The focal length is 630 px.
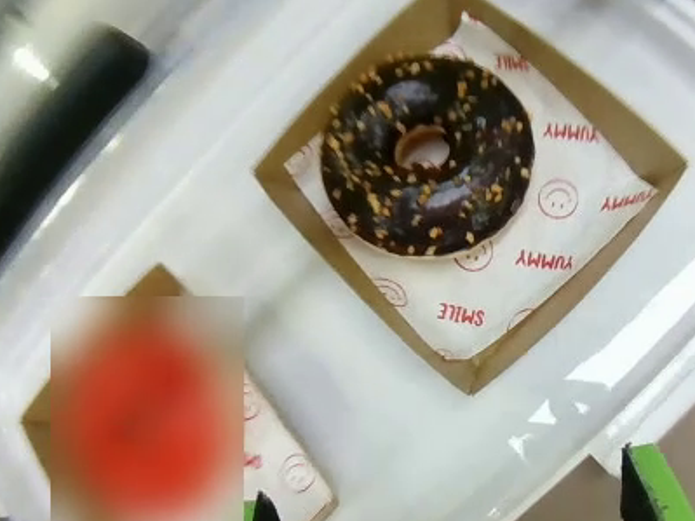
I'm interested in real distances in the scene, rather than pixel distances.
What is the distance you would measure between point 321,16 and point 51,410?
255 millimetres

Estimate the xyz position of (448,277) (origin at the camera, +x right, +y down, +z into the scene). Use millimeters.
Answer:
(44, 8, 276)

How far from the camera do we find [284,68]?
323 millimetres

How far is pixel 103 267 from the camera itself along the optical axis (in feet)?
1.116

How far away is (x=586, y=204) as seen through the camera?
25.9 cm

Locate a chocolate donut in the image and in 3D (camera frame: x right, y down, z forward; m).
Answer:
(427, 157), at (0.034, -0.044, 0.267)

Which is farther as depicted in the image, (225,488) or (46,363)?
(46,363)

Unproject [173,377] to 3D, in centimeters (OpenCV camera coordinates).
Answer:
(-8.2, 5.4, 28.7)

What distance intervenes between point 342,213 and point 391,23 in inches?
3.66

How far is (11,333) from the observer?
35.6cm

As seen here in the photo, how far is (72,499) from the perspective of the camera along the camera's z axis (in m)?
0.295

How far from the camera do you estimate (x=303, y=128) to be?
28.6 cm

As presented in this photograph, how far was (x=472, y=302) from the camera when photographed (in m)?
0.271

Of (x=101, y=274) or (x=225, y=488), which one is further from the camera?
(x=101, y=274)

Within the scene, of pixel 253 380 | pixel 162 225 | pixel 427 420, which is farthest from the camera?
pixel 162 225

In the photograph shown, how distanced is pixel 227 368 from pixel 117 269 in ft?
0.313

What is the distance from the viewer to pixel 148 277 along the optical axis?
0.298 meters

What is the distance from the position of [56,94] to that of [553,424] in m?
0.224
